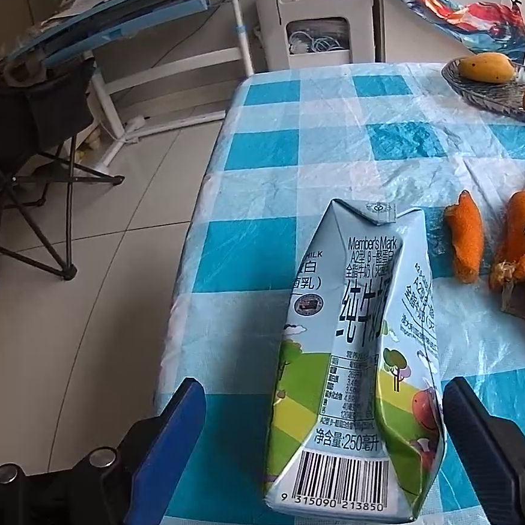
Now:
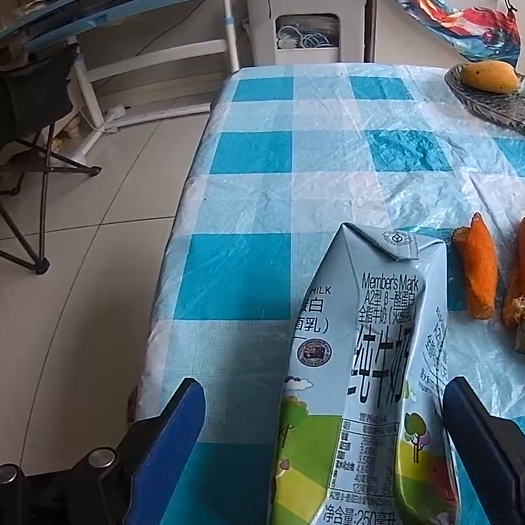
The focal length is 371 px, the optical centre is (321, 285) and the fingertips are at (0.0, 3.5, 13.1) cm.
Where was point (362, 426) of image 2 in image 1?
[348, 361]
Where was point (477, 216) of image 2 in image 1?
[465, 193]
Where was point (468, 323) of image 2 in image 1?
[457, 288]
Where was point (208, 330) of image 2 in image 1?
[222, 299]
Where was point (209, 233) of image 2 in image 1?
[224, 220]
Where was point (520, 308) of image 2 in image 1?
[503, 270]
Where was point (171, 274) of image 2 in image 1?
[191, 255]
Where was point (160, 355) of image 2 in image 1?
[180, 322]
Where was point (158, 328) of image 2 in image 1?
[179, 301]
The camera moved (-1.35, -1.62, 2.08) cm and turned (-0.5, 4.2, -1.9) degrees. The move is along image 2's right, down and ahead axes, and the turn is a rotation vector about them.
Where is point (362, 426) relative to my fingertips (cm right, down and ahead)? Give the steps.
Match in image 1: (348, 361)
Lens distortion: too large to triangulate
Depth ≈ 9.8 cm
Right of the camera ≈ 1.1 cm
Down from the camera ≈ 3.9 cm
Offset = (right, down, depth) - fingertips = (1.1, 3.9, 9.8) - (0.0, 3.5, 13.1) = (1.1, 0.4, -3.3) cm
Between the fingers? maybe
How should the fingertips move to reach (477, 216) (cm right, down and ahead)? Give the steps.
Match in image 1: (465, 193)
Lens distortion: significant, but it mostly cancels in the depth
Without the rotation = (465, 193) rotated by (0.5, -4.2, 1.9) degrees = (438, 196)
Shift in x = 438 - 477 = -39 px
Pixels from centre = 438 - 321 = 117 px
Depth = (focal length * move right - pixels from centre * move ahead) / shift = (371 * (-1.35) - 117 * 2.08) / (-39) = (-500.85 - 243.36) / (-39) = -744.21 / (-39) = 19.1 cm
Right of the camera ≈ 8.7 cm
Down from the camera ≈ -3.9 cm
Offset = (right, down, depth) - fingertips = (8.7, -3.9, 19.1) - (0.0, 3.5, 13.1) = (8.7, -7.4, 6.0) cm
Between the fingers? no
